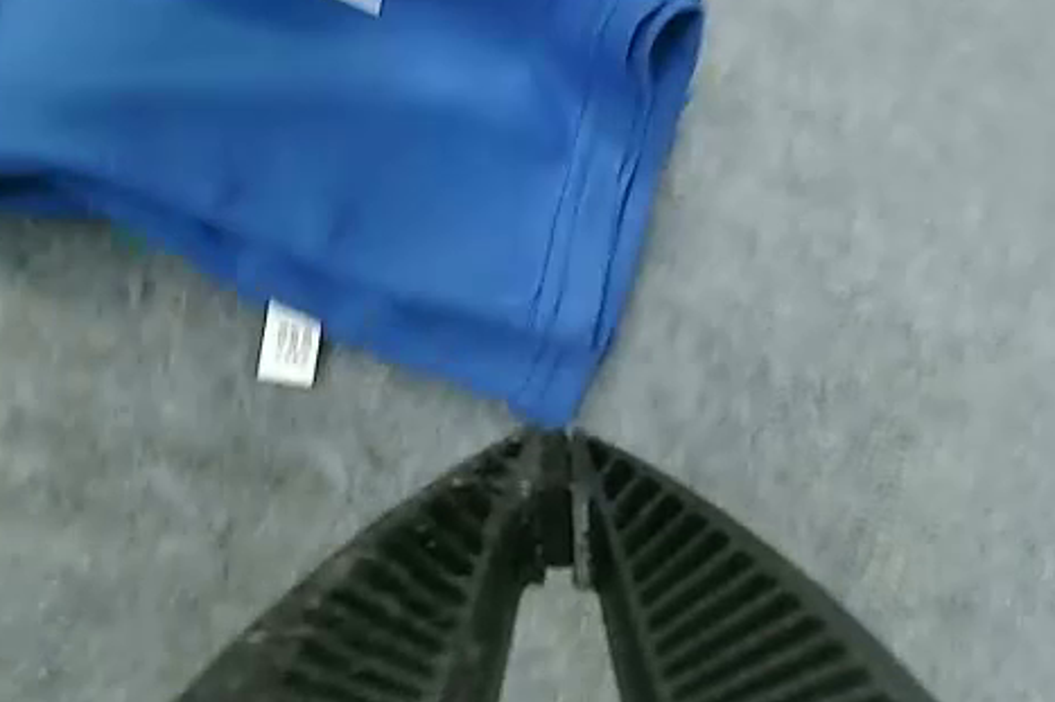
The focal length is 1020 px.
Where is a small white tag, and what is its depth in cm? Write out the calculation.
Position in the image: (294, 337)
Endpoints: (284, 385), (296, 311)
Size in pixels = sqrt((296 - 284)**2 + (385 - 311)**2) = 75 px
True size ~ 2.0 cm
Distance = focal length * true size / size in pixels = 1020 * 2.0 / 75 = 27.2 cm
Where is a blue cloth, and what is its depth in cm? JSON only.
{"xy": [410, 147], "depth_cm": 29.4}
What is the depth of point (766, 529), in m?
0.31
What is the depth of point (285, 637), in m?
0.09
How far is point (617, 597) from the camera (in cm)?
10.9
